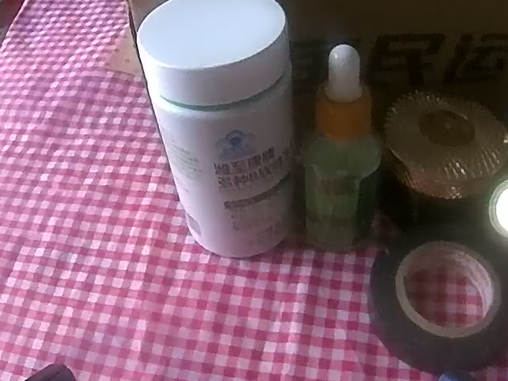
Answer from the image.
the black tape roll seen at (x=430, y=347) distance from the white-lidded jar seen at (x=211, y=45): 132 mm
the dropper bottle breadth: 29 mm
camera-nearest of the white-lidded jar and the dropper bottle: the white-lidded jar
